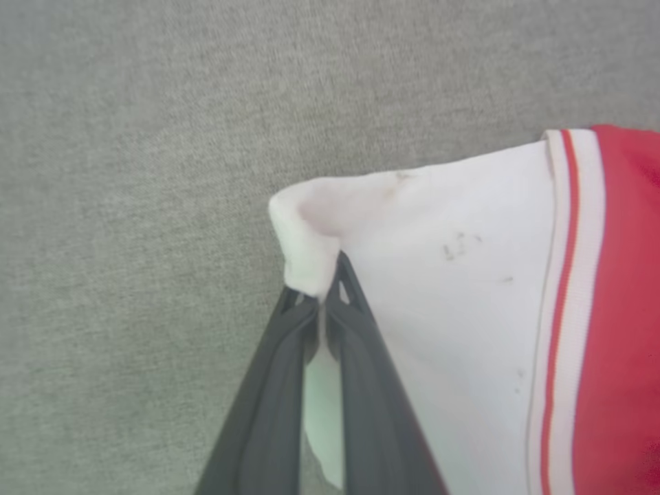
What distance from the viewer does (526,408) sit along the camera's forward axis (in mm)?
120

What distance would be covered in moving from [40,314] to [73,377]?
27 millimetres

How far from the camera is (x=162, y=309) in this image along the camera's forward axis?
12.5 centimetres

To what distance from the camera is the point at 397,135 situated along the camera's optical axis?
12.6cm

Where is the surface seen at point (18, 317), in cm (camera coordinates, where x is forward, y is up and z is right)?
(12.7, -2.7, -12.0)

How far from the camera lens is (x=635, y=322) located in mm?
118

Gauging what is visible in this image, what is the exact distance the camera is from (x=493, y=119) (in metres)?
0.12

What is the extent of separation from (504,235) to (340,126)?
0.239 feet

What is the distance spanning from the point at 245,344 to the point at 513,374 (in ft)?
0.32

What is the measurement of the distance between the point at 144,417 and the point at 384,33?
172 millimetres

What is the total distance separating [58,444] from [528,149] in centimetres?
20.9

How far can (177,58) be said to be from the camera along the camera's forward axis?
0.13m

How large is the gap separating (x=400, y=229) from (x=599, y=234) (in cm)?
7.5

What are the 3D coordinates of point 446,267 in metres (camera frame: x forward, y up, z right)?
(0.119, -0.007, 0.041)

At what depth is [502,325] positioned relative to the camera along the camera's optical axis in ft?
0.39

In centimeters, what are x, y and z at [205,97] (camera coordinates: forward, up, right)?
(13.0, 5.9, -4.9)

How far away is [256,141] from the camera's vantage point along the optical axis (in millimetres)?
127

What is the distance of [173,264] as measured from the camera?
126mm
